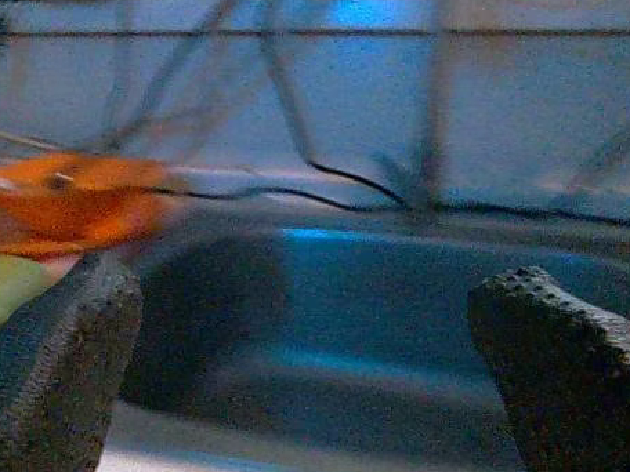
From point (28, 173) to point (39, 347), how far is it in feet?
1.933

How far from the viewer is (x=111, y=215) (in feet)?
1.707

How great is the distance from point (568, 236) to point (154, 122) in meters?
0.476

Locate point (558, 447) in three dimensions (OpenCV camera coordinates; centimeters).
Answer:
(3.4, 3.0, 8.0)

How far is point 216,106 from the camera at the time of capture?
64.6cm

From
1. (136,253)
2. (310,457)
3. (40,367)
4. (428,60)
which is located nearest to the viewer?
(40,367)

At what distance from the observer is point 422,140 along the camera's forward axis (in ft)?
2.008

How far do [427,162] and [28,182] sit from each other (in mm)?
427

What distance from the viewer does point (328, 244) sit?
1.916 ft

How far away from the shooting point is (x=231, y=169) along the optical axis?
2.224ft

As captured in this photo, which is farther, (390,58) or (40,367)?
(390,58)

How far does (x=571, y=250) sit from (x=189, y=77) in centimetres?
44.3

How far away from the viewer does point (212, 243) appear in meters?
0.559

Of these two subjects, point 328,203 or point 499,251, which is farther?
point 328,203

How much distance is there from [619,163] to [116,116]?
570 mm

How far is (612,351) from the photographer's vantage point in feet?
0.235

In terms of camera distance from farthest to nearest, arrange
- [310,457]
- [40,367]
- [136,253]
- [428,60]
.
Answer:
1. [428,60]
2. [136,253]
3. [310,457]
4. [40,367]

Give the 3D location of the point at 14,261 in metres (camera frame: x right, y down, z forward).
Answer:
(-0.242, 0.020, 0.427)

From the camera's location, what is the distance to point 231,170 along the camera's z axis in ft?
2.222

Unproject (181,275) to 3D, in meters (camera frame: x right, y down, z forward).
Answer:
(-0.128, 0.037, 0.521)

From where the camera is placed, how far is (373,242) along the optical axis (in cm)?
57.5

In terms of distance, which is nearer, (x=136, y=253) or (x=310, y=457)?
(x=310, y=457)

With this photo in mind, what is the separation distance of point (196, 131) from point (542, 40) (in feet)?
1.265
